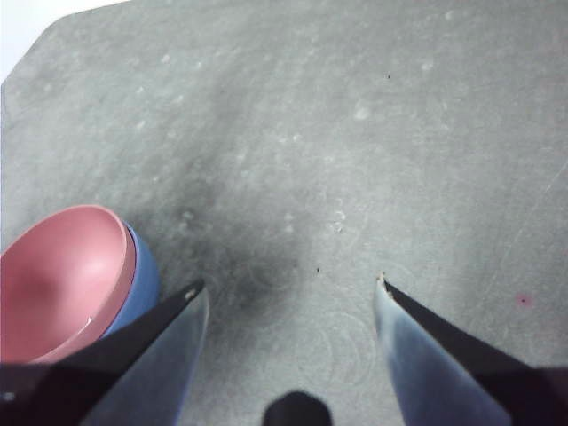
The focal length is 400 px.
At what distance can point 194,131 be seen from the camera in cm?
52.2

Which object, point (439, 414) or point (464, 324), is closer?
point (439, 414)

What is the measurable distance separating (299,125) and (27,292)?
323mm

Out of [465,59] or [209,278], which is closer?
[209,278]

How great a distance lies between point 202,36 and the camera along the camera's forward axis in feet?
2.095

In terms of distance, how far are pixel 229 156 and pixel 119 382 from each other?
1.354ft

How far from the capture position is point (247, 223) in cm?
41.3

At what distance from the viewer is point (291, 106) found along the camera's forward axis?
483mm

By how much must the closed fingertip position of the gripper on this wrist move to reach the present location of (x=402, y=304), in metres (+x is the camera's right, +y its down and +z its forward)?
(0.031, 0.000, -0.024)

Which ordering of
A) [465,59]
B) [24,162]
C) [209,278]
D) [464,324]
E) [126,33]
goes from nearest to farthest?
[464,324] < [209,278] < [465,59] < [24,162] < [126,33]

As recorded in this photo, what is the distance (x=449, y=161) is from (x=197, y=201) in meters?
0.268

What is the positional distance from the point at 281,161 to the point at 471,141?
0.627 ft

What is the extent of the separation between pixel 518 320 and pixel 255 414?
0.208m

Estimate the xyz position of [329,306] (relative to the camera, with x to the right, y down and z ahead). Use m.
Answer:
(0.033, 0.080, 0.339)

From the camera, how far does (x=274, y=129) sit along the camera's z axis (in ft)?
1.552

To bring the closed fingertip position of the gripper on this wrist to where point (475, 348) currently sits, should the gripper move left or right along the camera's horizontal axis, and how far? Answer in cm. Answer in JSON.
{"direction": "right", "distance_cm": 4.0}

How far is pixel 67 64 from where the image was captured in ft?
2.487

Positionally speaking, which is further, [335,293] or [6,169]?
[6,169]

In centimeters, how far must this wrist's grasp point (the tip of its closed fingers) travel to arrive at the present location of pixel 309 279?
22.7

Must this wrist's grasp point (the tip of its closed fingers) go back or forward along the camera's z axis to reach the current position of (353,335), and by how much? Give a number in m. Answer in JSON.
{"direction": "forward", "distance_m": 0.186}

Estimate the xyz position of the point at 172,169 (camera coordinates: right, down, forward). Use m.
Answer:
(-0.148, -0.053, 0.499)

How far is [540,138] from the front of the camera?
13.80 inches

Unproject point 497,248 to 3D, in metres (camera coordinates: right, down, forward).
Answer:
(0.162, 0.028, 0.315)

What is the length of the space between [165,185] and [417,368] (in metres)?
0.435

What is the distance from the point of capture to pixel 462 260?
1.049 ft

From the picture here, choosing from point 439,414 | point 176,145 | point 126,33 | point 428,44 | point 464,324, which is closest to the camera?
point 439,414

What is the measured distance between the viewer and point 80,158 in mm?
578
